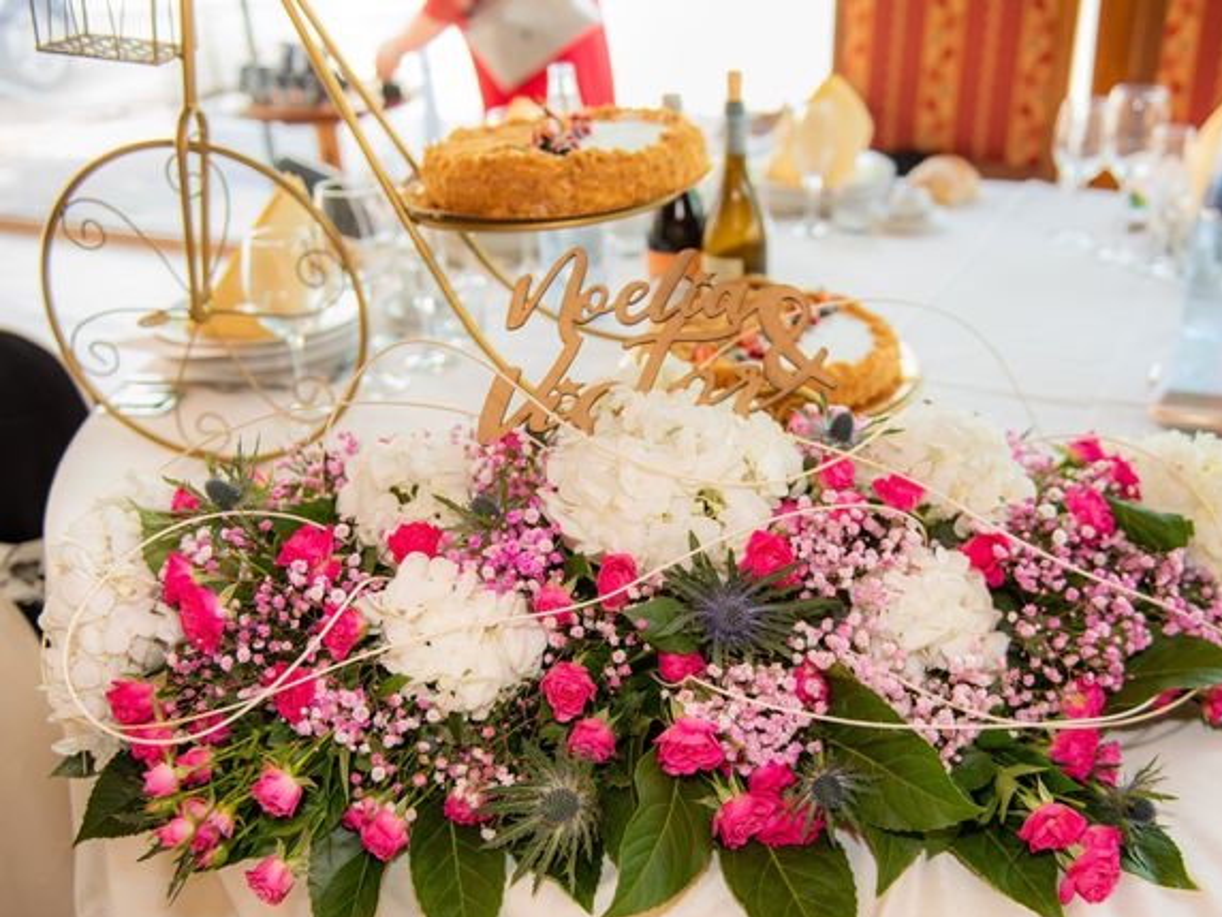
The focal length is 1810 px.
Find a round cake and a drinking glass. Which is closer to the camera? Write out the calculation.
Round cake: at (562, 165), depth ≈ 147.3 cm
Drinking glass: at (285, 289), depth ≈ 166.1 cm
Comparison: 147.3 < 166.1
Closer: round cake
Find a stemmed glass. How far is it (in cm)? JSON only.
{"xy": [370, 257], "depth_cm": 188.8}
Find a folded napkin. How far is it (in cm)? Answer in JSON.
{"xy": [231, 274], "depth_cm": 171.2}
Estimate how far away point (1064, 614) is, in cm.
124.1
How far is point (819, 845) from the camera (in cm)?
117.9
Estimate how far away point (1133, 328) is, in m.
1.79
